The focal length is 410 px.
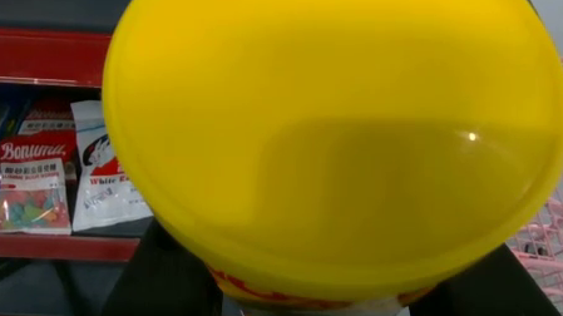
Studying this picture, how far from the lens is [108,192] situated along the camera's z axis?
65.2cm

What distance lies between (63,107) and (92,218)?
22.6cm

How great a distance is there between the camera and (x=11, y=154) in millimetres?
659

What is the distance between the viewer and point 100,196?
65.0 centimetres

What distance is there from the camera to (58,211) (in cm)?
64.4

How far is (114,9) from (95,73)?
5.1 centimetres

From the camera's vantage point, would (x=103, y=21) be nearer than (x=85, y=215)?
Yes

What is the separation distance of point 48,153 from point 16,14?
421mm

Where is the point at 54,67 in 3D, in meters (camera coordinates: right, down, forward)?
(-0.169, -0.068, 0.298)

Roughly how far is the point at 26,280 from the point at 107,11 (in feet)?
3.012

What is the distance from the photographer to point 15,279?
97.6 cm

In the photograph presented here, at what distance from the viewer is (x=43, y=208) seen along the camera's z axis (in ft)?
2.106

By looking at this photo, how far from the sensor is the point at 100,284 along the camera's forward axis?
3.228 feet

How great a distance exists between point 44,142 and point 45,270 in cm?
46.9

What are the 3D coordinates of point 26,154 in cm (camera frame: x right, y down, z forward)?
(-41.6, -0.5, 65.8)

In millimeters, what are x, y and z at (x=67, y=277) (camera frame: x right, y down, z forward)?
(-516, 288, 983)

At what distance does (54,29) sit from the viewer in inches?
11.42

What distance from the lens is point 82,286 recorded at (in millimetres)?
978

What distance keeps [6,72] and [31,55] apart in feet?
0.084

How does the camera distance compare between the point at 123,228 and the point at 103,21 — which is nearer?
the point at 103,21
